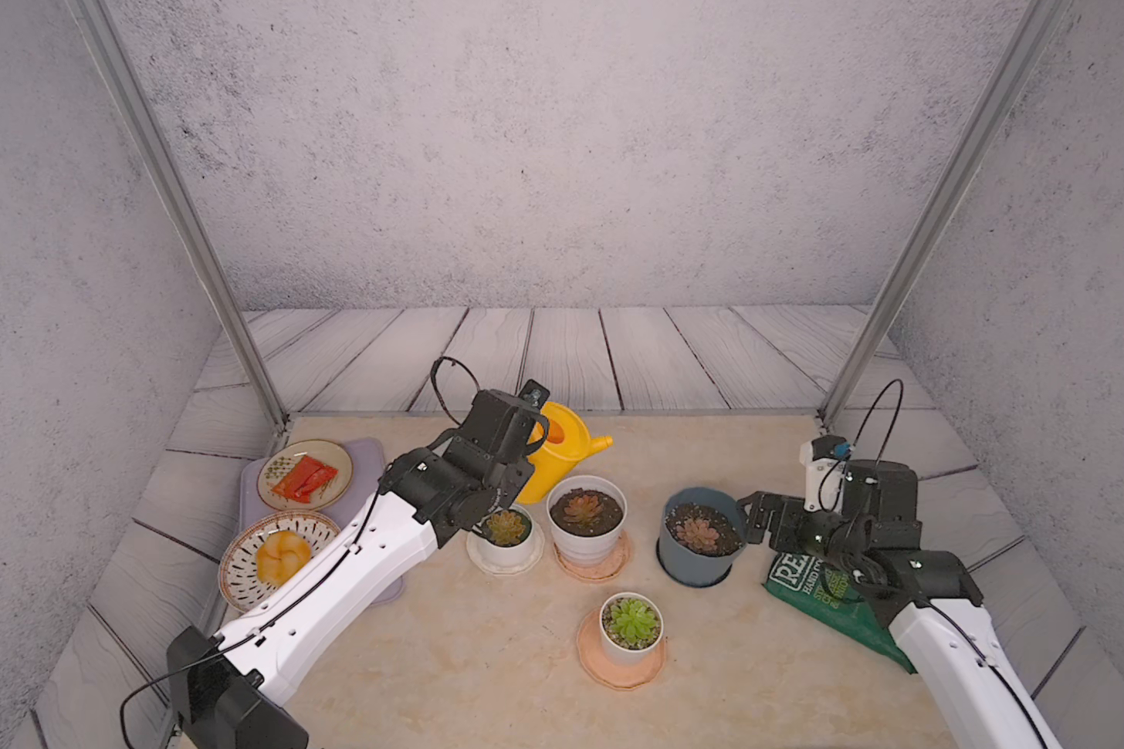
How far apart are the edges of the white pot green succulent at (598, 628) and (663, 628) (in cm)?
9.3
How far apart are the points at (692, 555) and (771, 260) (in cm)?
53.5
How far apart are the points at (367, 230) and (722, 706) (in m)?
0.931
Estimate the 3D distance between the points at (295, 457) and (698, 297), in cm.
81.8
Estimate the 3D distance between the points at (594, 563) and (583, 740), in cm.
27.5
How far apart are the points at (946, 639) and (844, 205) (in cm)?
74.0
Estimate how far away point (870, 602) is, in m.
0.555
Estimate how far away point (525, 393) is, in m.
0.668
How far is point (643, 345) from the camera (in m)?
1.143
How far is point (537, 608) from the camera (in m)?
0.953
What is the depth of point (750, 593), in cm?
96.4
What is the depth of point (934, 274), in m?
0.957
